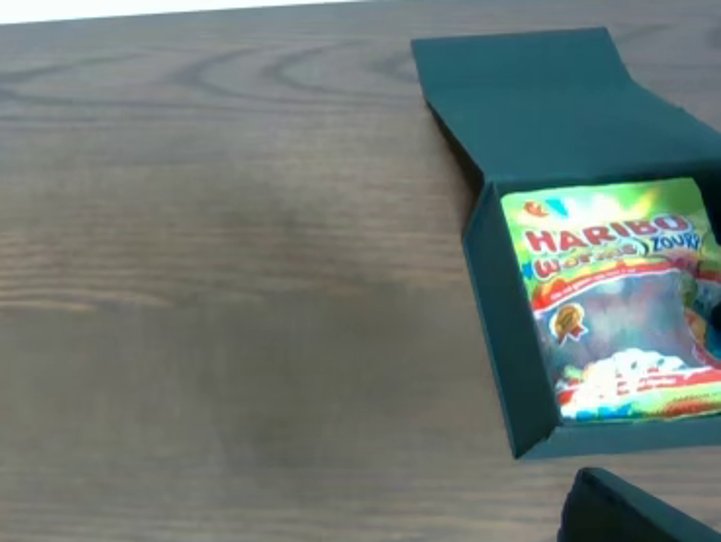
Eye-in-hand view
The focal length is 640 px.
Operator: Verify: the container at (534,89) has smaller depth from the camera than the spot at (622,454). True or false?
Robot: false
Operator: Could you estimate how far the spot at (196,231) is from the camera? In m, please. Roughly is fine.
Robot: 0.52 meters
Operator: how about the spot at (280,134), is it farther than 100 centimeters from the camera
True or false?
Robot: false
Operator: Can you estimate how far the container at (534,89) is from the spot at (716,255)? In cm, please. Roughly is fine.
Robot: 25 centimeters
